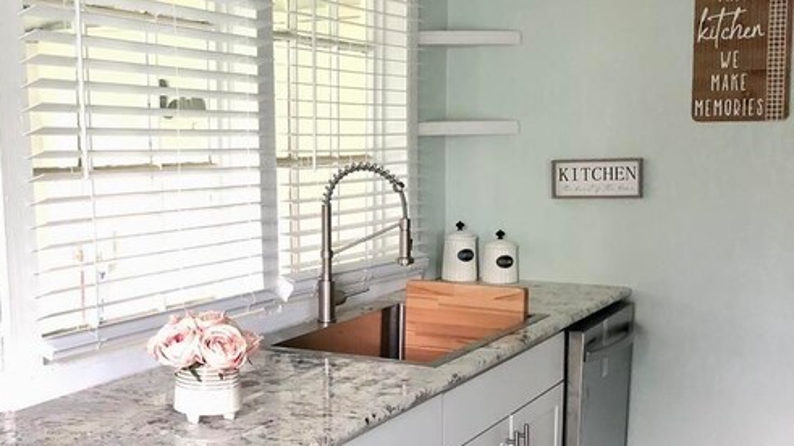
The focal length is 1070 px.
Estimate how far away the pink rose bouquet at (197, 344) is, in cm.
203.5
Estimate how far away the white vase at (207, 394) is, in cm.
203.1
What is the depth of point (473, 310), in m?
3.314
